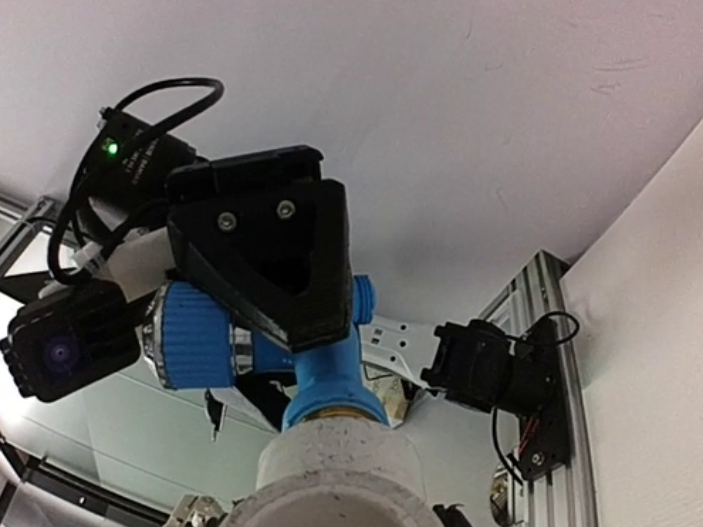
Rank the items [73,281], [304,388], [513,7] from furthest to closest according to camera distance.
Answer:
1. [513,7]
2. [73,281]
3. [304,388]

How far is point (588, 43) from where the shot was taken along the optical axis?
434mm

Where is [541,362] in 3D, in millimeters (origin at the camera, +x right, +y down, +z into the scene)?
(221, 113, 531)

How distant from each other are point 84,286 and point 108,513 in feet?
13.79

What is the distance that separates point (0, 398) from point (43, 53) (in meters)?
2.77

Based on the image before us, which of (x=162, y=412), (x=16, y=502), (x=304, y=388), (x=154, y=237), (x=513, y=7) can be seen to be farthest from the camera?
(x=16, y=502)

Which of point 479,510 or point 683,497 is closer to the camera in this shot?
point 683,497

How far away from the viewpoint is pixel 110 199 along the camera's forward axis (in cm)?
22.9

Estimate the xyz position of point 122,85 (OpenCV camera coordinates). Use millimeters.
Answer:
(-288, -229, 549)

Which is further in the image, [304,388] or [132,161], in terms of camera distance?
[132,161]

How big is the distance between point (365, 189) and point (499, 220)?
175mm

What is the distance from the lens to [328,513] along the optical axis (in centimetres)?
6.7

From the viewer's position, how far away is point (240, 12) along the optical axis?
473mm

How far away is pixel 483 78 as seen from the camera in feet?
1.60

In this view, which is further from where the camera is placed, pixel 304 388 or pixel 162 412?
pixel 162 412

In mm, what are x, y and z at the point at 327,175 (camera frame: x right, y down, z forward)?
(-30, -110, 607)

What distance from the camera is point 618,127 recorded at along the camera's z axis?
0.49 meters

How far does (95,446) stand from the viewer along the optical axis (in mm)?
2455

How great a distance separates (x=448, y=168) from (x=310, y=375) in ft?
1.59

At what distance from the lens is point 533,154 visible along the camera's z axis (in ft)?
1.76

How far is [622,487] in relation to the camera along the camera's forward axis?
36.5 cm

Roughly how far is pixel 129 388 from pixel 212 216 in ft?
6.41

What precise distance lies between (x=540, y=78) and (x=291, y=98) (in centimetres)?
27.8
